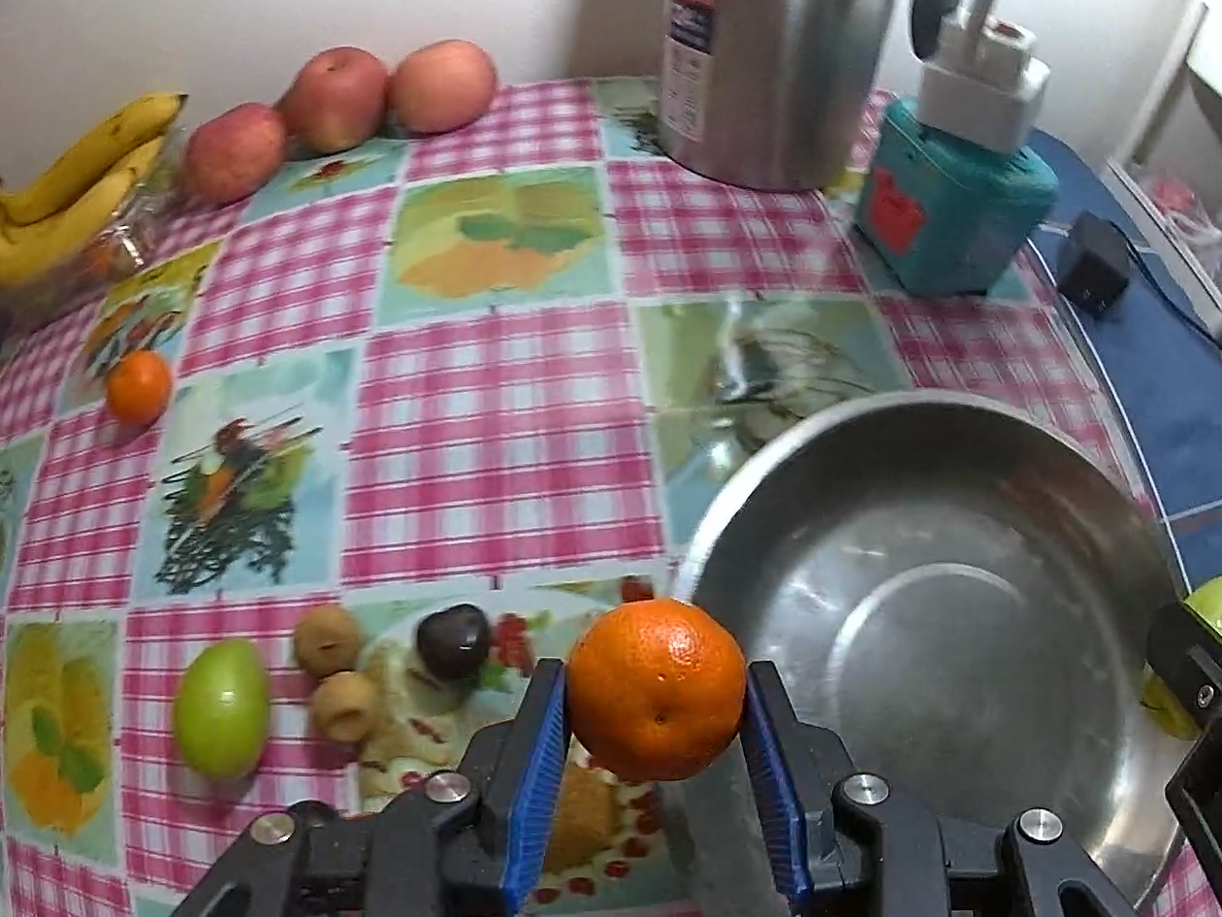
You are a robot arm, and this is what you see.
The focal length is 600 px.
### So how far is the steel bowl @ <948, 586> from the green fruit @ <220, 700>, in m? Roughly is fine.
0.27 meters

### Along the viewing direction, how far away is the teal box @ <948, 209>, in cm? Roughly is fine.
22 centimeters

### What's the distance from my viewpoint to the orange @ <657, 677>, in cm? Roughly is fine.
10 centimeters

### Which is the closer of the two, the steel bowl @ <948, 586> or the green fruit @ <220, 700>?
The green fruit

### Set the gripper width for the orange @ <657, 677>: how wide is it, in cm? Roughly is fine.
3 centimeters

